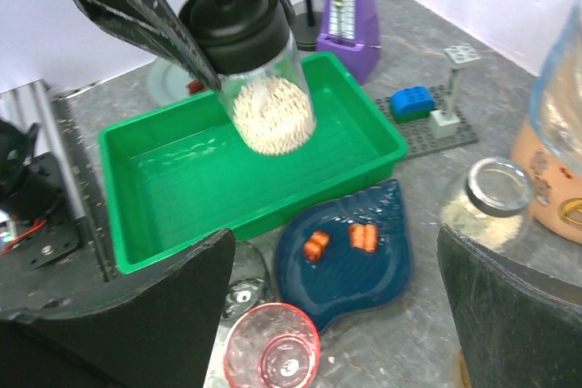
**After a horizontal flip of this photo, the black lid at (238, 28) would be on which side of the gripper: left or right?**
right

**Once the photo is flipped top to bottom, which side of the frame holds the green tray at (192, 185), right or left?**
left

